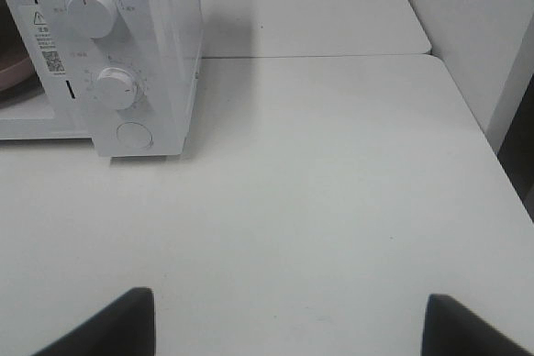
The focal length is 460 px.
The dials at (117, 86) is to the right of the end effector, true? (yes/no) Answer: no
Vertically, in the tool's frame, how far is it from the tool tip's line to the dials at (117, 86)? Tell me briefly. Answer: Offset is 20 mm up.
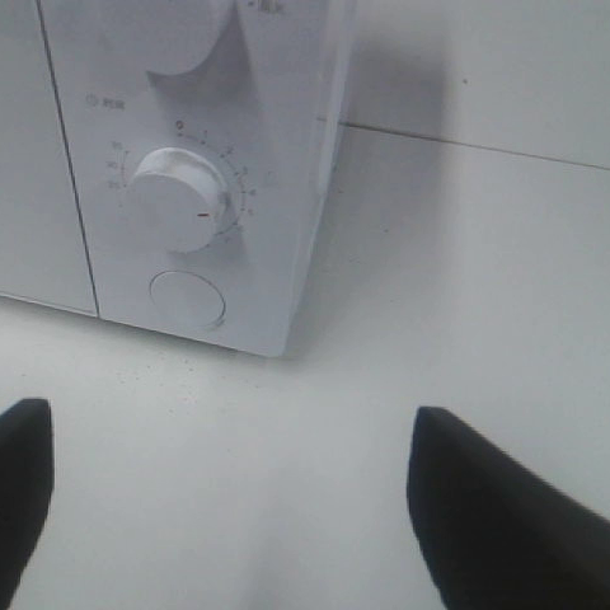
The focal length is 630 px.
The round button at (188, 301) is to the right of the end effector, true? (yes/no) Answer: no
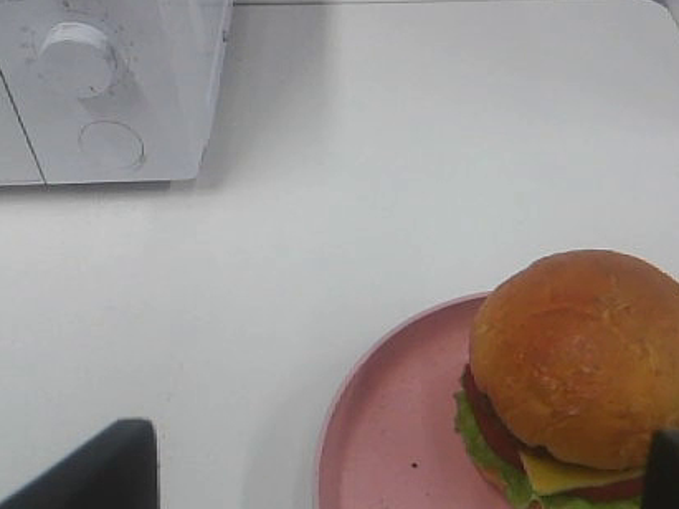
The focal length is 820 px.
The burger at (598, 356) is to the right of the end effector, true? (yes/no) Answer: yes
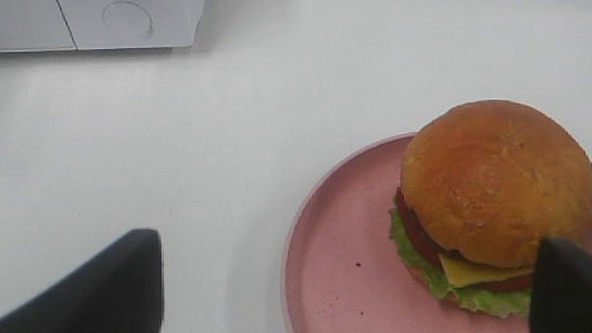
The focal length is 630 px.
The burger at (495, 199) is to the right of the end effector, true? (yes/no) Answer: yes
